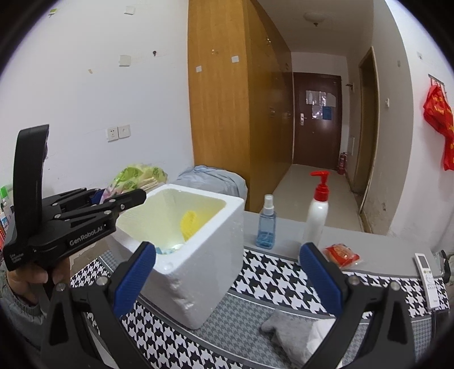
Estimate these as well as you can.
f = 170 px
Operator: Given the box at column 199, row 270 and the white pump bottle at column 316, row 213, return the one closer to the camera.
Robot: box
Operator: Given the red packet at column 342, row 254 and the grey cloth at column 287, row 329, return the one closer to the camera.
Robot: grey cloth
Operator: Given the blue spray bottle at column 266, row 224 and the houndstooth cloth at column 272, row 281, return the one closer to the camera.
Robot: houndstooth cloth
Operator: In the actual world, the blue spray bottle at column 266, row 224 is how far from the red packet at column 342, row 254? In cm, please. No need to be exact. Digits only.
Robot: 19
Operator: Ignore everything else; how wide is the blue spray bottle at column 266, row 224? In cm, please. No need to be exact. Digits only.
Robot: 4
